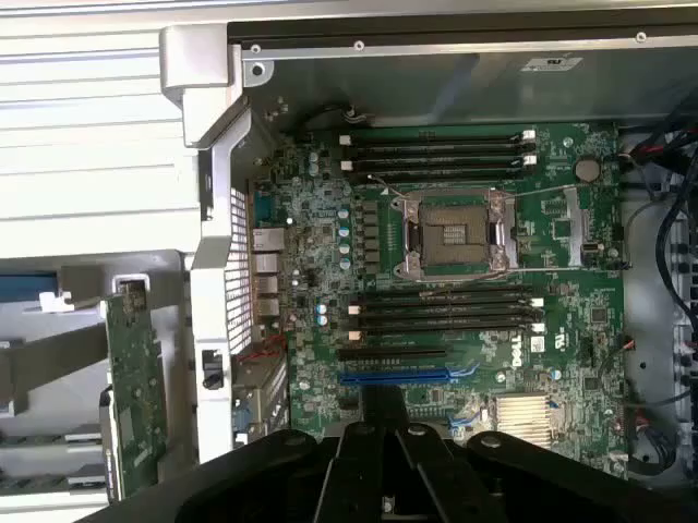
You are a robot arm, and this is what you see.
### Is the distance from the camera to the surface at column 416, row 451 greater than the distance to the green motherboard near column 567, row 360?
no

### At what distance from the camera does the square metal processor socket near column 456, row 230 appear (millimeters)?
354

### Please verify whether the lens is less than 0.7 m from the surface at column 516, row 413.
yes

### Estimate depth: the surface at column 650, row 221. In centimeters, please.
35.5

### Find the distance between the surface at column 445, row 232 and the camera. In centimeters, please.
35.4

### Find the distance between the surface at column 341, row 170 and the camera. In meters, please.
0.347

